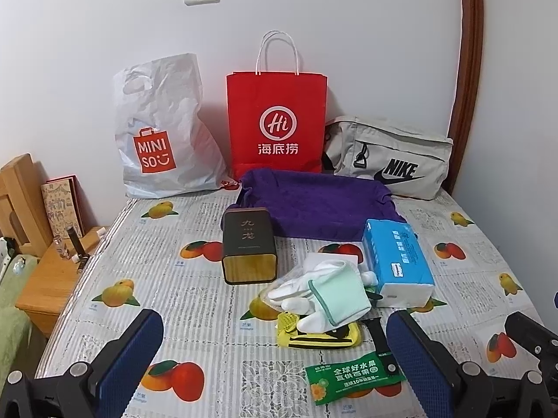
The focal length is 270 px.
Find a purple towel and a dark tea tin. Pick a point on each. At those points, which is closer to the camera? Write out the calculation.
Purple towel: pixel (315, 203), depth ≈ 59.5 cm
Dark tea tin: pixel (248, 247), depth ≈ 38.6 cm
Compare the depths: 38.6 < 59.5
Closer: dark tea tin
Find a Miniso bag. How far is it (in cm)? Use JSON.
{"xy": [158, 138], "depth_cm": 48.7}
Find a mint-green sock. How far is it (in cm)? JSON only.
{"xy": [339, 297], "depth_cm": 31.5}
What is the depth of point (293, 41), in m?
0.559
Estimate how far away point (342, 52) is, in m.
0.583
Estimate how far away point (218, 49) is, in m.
0.552
